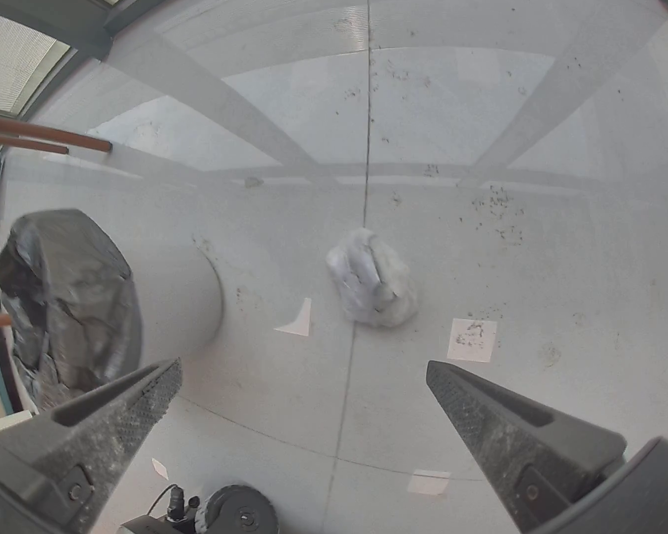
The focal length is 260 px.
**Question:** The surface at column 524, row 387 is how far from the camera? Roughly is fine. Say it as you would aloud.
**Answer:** twenty-seven centimetres

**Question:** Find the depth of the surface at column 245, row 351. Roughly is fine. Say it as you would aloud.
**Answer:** thirty-six centimetres

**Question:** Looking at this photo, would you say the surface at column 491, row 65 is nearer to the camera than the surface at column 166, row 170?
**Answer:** yep

